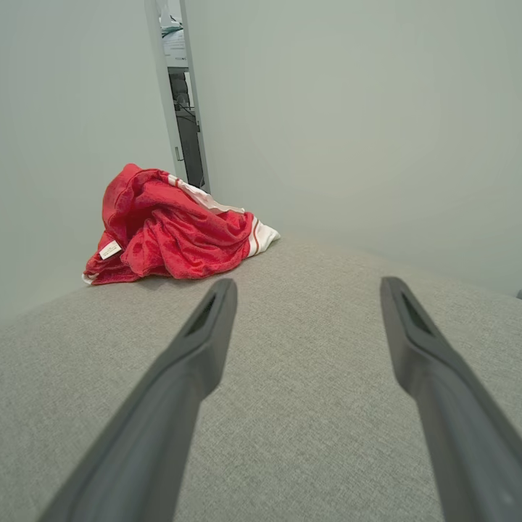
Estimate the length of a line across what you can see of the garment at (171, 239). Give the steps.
Real size ~ 19.5 cm
Endpoints: (103, 221), (244, 258)
Apparent size = sqrt((244 - 103)**2 + (258 - 221)**2) = 146 px
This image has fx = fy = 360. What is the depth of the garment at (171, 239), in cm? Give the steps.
Distance from the camera = focal length * real size / apparent size = 360 * 19.5 / 146 = 48.1 cm
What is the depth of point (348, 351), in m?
0.322
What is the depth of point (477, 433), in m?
0.062
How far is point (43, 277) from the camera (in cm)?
80.4
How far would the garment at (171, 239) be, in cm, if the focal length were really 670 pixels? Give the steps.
Distance from the camera = focal length * real size / apparent size = 670 * 19.5 / 146 = 89.5 cm
